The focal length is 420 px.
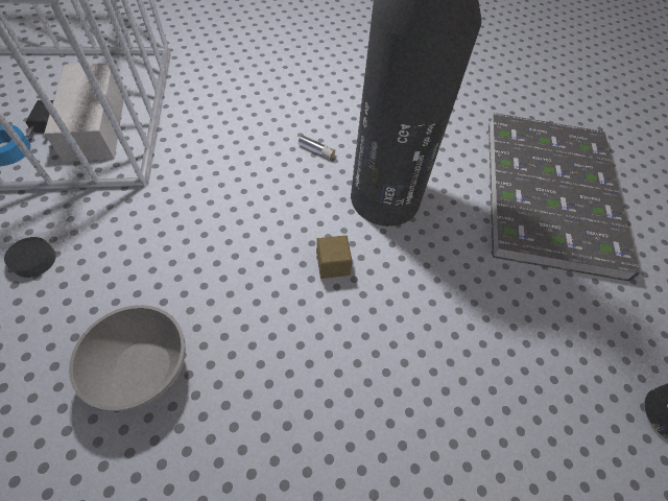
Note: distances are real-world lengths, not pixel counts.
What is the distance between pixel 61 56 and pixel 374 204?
0.54 m

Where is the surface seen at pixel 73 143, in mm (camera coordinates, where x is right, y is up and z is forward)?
(-273, 113, 459)

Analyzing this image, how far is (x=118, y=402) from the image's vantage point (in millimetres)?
374

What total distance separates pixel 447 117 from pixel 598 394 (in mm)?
310

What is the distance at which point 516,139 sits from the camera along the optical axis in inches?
22.49

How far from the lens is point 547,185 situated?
1.732ft

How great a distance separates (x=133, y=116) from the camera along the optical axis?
0.50 m

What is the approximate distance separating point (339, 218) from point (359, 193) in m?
0.04

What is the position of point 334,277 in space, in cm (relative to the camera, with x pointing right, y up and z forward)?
(0.2, -2.9, 46.5)

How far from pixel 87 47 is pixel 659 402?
844mm

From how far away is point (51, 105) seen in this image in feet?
1.38

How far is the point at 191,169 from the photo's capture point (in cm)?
54.2

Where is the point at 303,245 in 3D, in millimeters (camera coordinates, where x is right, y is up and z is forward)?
(-34, 5, 487)

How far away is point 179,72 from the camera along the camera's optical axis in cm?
64.4

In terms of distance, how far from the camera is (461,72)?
1.144 ft

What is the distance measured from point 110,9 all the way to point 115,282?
0.926 ft

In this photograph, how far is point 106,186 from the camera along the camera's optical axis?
514 millimetres
